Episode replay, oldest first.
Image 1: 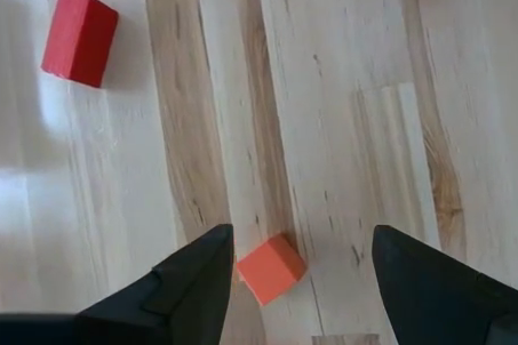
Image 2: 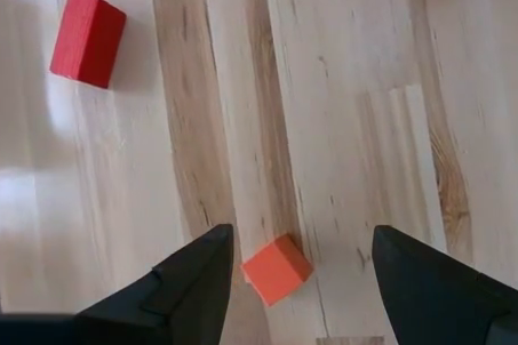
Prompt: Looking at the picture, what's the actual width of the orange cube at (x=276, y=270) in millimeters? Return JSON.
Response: {"estimate_mm": 35}

